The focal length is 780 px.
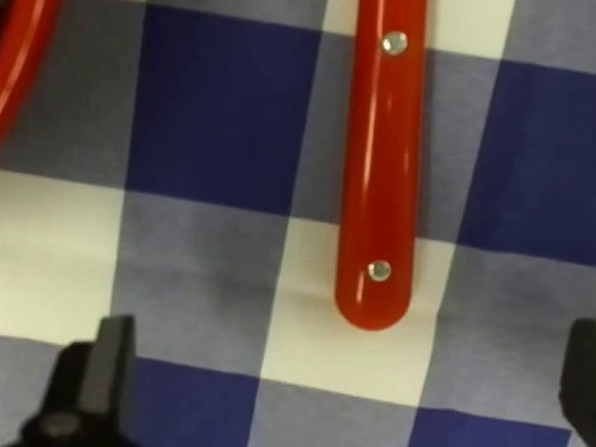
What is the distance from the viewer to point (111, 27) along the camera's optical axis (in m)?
0.175

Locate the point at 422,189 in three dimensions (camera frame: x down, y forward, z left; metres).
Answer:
(-0.008, 0.189, -0.028)

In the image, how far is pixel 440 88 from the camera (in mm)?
184

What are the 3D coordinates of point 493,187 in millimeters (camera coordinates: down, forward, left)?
(-8, 190, -45)

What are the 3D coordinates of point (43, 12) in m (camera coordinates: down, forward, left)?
(-0.034, 0.122, 0.041)

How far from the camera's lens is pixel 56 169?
18.3 centimetres

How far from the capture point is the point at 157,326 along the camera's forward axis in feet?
0.636

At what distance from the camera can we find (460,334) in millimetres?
199

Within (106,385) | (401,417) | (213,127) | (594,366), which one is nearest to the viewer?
(106,385)

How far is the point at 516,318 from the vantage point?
19.8 centimetres

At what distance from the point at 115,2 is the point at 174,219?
0.052m

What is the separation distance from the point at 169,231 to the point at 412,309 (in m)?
0.062

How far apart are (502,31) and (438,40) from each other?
0.014 metres

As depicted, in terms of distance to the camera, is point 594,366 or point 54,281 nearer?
point 594,366

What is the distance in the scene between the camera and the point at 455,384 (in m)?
0.202

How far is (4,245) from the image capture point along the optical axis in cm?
18.6

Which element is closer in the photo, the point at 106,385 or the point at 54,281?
the point at 106,385

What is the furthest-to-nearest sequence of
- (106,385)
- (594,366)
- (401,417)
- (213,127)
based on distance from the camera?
(401,417)
(213,127)
(594,366)
(106,385)

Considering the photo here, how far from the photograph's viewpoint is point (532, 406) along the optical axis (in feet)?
0.671

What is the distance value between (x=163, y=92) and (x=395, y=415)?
0.327 ft

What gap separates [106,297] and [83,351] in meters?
0.048
